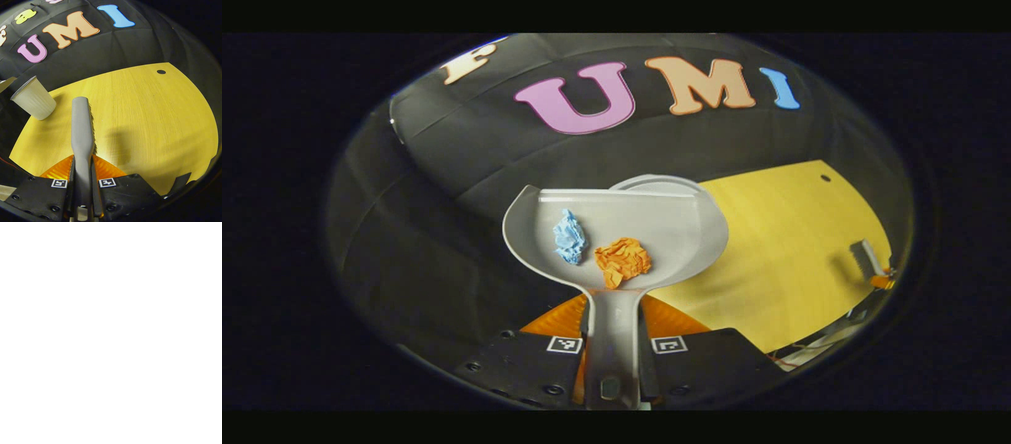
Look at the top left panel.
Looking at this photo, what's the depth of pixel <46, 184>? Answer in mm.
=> Roughly 47 mm from the viewpoint.
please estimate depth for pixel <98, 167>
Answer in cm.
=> I'd estimate 9.7 cm.
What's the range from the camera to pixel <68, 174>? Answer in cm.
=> Its depth is about 7.6 cm.
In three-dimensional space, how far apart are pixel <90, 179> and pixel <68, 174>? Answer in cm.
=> Just about 2.6 cm.
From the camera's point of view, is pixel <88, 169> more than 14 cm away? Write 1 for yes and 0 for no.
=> 0
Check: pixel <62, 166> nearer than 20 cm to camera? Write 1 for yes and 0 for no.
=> 1
